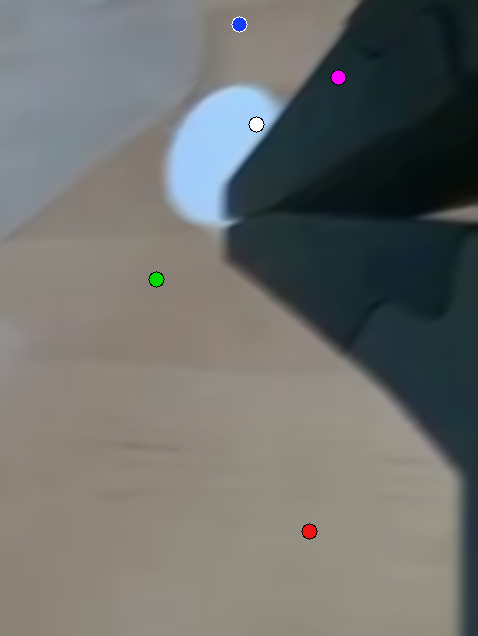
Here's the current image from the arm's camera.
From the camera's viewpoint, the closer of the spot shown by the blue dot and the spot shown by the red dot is the spot shown by the red dot.
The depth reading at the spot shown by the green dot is 32.8 cm.
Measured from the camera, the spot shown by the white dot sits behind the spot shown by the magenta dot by 14.8 cm.
